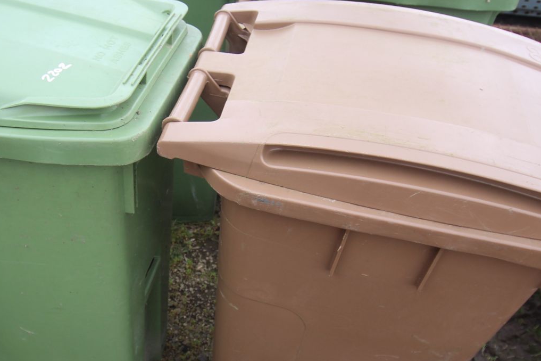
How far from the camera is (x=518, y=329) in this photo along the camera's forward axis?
285cm

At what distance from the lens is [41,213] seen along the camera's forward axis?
1.20 m

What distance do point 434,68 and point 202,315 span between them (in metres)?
1.64

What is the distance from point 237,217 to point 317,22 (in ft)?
2.37

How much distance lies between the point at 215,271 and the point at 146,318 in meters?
0.81

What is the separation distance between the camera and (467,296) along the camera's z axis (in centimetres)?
129

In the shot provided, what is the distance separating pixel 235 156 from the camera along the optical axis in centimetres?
112

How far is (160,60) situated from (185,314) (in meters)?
1.52

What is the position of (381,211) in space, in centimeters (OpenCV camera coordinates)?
(24, 7, 114)

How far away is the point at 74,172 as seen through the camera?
1134mm

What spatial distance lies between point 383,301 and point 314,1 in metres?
1.01

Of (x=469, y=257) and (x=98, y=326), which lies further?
(x=98, y=326)

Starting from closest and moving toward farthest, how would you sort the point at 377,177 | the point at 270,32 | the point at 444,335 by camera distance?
the point at 377,177, the point at 444,335, the point at 270,32

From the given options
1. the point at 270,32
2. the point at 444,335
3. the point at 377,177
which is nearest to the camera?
the point at 377,177

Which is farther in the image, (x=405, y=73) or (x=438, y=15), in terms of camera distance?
(x=438, y=15)

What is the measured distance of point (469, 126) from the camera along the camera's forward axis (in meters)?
1.26

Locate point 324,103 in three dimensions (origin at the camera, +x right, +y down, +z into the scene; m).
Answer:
(0.12, -0.18, 1.24)

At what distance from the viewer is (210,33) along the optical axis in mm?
1569

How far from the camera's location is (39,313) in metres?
1.44

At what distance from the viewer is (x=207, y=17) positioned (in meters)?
2.30

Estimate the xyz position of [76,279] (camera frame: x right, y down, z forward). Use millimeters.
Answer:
(-555, 282, 1336)

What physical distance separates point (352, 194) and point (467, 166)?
0.23 metres
